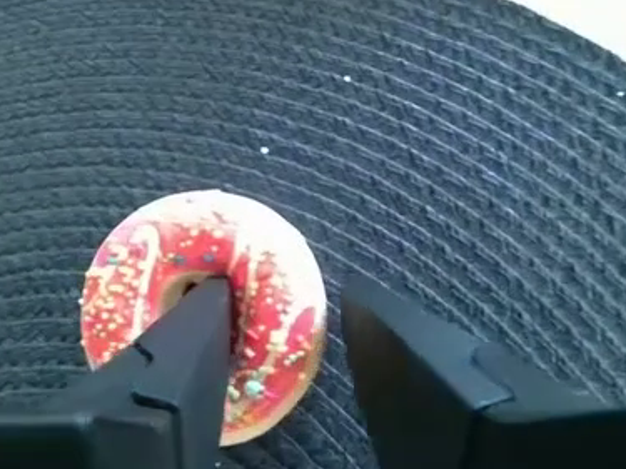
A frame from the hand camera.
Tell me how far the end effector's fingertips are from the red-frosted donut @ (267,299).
0.4 inches
